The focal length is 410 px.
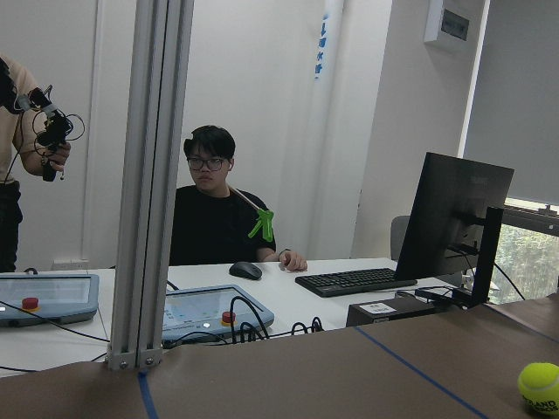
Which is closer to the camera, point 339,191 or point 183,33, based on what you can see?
point 183,33

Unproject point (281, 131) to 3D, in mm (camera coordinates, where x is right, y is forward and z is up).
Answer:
(15, 2786, 549)

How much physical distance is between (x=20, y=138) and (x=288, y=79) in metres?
1.79

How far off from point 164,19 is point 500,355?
0.75 meters

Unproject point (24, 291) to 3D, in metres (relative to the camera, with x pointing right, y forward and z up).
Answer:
(-0.567, 0.896, -0.178)

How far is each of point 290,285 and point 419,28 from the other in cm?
192.4

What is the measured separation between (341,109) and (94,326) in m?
2.06

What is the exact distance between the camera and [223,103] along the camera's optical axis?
255.9cm

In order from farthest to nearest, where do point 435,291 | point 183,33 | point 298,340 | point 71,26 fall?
1. point 71,26
2. point 435,291
3. point 298,340
4. point 183,33

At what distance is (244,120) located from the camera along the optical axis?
2.65 m

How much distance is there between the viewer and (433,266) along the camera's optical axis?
1.05 meters

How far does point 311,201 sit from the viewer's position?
2.72 m

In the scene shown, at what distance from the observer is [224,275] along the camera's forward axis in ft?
4.11

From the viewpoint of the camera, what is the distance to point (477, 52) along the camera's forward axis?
2693 millimetres

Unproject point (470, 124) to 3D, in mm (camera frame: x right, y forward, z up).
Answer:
(1283, 2725, 585)

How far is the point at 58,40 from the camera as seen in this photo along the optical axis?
2058 mm

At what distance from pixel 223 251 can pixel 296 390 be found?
1013 millimetres

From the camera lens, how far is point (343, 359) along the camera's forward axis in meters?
0.64

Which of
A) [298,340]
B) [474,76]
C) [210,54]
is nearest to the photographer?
[298,340]

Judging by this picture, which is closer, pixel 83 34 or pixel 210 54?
pixel 83 34

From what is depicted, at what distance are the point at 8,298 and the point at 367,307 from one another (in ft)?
2.58

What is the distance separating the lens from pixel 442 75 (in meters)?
2.56

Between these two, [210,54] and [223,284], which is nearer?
[223,284]
